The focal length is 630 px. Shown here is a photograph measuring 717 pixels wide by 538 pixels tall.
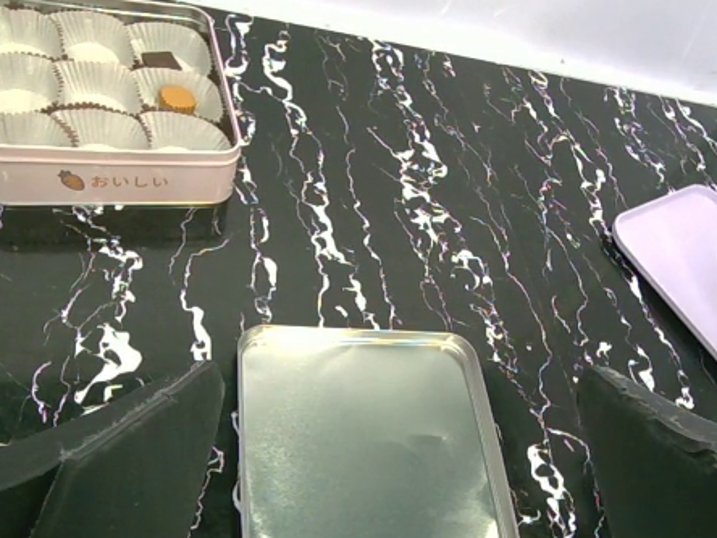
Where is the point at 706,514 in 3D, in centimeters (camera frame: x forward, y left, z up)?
(8.3, -4.9, -3.5)

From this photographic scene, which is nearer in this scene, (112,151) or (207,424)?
(207,424)

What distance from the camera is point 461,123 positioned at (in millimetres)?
695

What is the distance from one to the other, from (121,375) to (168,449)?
32.2cm

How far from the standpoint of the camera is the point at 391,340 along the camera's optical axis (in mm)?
490

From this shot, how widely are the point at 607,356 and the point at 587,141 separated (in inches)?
12.38

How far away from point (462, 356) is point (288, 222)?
0.183 m

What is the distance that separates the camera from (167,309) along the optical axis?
454mm

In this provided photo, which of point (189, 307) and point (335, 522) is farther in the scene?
point (189, 307)

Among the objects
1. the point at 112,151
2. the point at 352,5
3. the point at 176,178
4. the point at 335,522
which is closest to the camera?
the point at 335,522

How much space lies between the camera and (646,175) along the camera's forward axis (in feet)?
2.467

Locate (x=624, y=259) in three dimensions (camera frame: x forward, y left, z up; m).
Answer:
(0.640, -0.278, 0.010)

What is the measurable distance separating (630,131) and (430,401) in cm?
52.7

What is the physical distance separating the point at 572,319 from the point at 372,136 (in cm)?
26.4

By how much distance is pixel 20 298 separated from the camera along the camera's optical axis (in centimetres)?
42.9

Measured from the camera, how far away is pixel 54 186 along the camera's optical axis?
1.526ft

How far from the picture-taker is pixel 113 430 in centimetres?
9.9

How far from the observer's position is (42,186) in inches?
18.21

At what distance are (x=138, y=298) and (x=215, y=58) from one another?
23.5cm

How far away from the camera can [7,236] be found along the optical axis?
0.453m

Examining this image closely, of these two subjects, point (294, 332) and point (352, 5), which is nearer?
point (294, 332)

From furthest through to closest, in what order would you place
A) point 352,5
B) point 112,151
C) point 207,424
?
1. point 352,5
2. point 112,151
3. point 207,424

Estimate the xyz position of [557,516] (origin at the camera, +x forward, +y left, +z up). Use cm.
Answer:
(44.1, -14.6, -18.1)
